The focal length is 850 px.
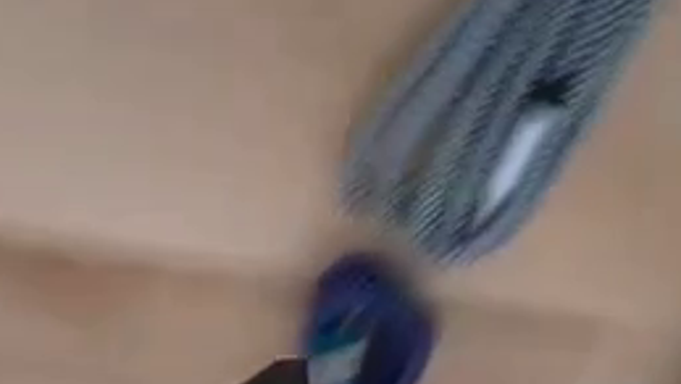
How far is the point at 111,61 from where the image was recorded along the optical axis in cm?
14.8

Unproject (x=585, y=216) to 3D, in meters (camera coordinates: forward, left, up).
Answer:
(0.163, -0.048, -0.005)

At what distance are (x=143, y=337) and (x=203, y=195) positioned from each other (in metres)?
0.043

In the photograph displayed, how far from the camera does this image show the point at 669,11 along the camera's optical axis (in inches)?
5.37

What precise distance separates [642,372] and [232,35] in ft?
0.391

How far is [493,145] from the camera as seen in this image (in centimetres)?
14.9

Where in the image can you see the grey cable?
(563,3)

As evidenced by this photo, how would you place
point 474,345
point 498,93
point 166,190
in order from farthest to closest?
1. point 474,345
2. point 166,190
3. point 498,93

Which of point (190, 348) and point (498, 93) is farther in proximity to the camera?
point (190, 348)

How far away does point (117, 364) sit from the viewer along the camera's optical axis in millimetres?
195

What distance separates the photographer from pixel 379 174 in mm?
159

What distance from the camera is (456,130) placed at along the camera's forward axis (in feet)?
0.482

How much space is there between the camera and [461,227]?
0.162 metres

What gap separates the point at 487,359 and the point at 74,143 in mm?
97

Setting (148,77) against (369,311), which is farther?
(369,311)

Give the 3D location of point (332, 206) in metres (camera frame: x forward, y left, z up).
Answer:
(0.165, 0.001, -0.003)

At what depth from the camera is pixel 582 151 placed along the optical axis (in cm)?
15.4
